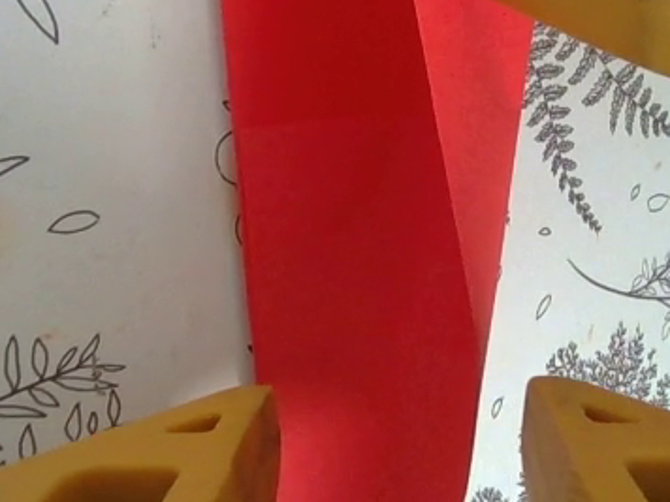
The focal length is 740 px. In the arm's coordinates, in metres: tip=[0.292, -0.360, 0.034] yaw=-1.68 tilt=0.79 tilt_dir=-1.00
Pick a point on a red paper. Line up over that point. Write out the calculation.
Red paper: pixel (375, 76)
Going straight down, the gripper lands at: (313, 379)
Error right in the picture: about 0.007 m
Error up in the picture: about 0.045 m
Picture right, in the arm's axes = (cos(yaw), sin(yaw)) = (cos(-1.68), sin(-1.68)) = (-0.109, -0.994)
Picture up, in the arm's axes = (-sin(yaw), cos(yaw)) = (0.994, -0.109)
Move = error right * picture right + error up * picture up = 0.007 * (-0.109, -0.994) + 0.045 * (0.994, -0.109) = (0.044, -0.012) m
Target = tip + move = (0.292, -0.360) + (0.044, -0.012) = (0.336, -0.372) m
Distance to move = sqrt(0.044^2 + (-0.012)^2) = 0.046 m
Lined up before moving (within 0.02 m)? 0.046 >= 0.02, so no
